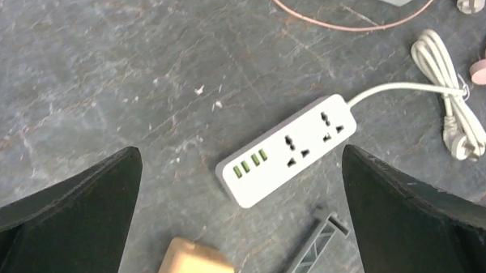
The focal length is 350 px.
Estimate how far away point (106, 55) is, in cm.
34.9
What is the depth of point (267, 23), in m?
0.403
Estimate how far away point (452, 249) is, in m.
0.071
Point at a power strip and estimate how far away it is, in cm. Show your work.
Position in the image: (285, 150)
Edges: (274, 128), (302, 169)
Span in the image = sqrt((302 - 274)^2 + (169 - 128)^2) = 50 px
Real span ≈ 5.3 cm
Depth = focal length * real span / span in the image = 350 * 5.3 / 50 = 37.1 cm
